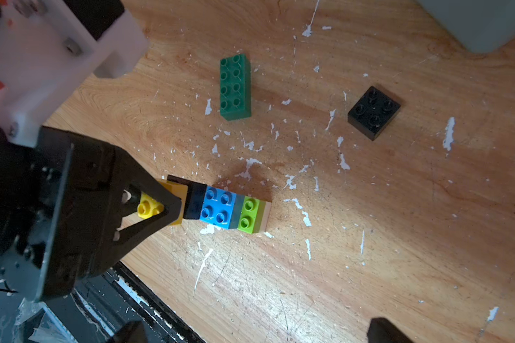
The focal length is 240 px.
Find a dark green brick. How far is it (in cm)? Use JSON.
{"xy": [236, 75], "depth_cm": 27.2}
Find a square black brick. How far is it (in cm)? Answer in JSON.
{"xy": [375, 108], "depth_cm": 22.0}
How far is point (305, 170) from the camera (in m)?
0.26
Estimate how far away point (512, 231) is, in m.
0.19
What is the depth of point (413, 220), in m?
0.22
